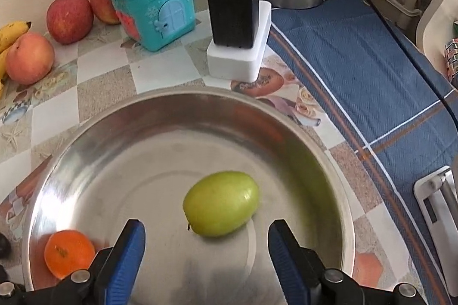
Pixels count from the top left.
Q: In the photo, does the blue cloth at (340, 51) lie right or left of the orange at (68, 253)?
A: Right.
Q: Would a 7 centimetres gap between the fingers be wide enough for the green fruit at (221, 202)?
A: Yes.
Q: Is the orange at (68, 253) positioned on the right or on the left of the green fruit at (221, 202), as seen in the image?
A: Left.
